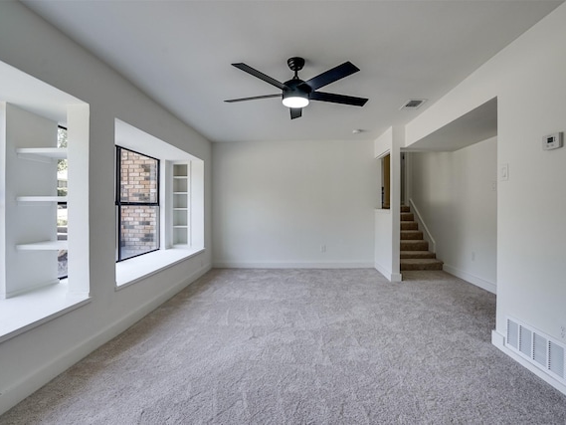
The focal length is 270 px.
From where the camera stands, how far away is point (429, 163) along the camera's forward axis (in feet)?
17.8

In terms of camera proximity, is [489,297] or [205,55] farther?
[489,297]

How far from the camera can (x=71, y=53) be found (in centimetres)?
208

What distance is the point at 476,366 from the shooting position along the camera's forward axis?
76.1 inches

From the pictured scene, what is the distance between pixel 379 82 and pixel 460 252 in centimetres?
335

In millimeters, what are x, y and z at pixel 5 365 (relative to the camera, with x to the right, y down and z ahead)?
(-1599, 886, 1655)

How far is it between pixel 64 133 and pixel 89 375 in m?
2.31

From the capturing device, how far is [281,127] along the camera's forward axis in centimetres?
432

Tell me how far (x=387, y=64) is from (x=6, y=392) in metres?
3.50

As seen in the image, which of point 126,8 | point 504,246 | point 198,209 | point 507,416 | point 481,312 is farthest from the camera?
point 198,209

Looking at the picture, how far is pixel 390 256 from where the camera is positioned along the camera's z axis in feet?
14.1

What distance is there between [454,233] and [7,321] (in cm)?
550

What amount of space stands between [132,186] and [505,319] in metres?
4.64

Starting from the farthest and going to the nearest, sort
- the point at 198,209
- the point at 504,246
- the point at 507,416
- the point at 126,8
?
the point at 198,209 → the point at 504,246 → the point at 126,8 → the point at 507,416

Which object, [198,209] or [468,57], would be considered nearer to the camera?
[468,57]

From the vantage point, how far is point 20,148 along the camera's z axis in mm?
2302

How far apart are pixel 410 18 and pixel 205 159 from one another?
3934 millimetres

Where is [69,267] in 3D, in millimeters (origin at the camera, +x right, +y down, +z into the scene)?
(-1712, 440, 2275)

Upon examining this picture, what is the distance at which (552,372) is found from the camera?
1.70m

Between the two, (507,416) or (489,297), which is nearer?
(507,416)

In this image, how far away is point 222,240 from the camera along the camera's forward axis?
5.38 meters

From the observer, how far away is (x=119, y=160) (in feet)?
12.4

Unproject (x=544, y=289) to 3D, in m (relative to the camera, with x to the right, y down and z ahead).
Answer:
(1.80, 0.53, 1.77)
